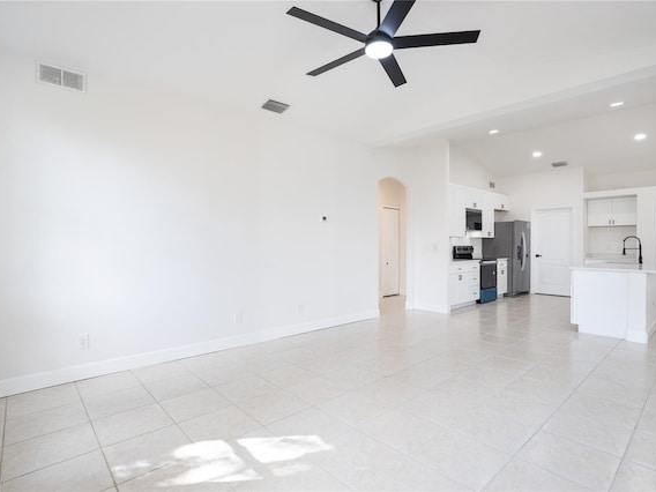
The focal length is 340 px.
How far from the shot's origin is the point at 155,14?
2.83 metres

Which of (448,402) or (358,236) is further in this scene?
(358,236)

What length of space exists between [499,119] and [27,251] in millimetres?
5284

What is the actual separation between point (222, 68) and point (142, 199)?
155 centimetres

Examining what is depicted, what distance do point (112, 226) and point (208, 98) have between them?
68.1 inches

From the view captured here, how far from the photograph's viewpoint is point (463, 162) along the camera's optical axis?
737cm

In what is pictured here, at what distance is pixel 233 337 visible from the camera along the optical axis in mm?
4190

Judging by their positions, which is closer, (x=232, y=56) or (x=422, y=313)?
(x=232, y=56)

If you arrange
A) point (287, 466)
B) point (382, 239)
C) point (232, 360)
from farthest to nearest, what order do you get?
point (382, 239), point (232, 360), point (287, 466)

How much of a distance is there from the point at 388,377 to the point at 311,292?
200 centimetres

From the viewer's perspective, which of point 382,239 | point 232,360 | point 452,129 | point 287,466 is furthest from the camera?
point 382,239

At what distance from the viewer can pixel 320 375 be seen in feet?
10.7

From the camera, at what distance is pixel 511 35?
3.42 m

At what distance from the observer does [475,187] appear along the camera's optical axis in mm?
7671

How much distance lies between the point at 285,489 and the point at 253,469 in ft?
0.84

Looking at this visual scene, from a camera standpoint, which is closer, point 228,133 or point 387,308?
point 228,133

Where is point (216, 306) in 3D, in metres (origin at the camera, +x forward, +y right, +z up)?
(4.06, -1.29, -0.71)

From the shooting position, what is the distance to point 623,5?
2.82m

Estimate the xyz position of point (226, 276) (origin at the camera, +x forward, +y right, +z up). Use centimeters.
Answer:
(413, -119, -36)

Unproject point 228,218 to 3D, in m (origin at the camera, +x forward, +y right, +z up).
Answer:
(4.13, -1.18, 0.32)

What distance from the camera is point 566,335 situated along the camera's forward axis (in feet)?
14.7

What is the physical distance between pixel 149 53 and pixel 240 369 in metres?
3.10

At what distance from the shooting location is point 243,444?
218 cm
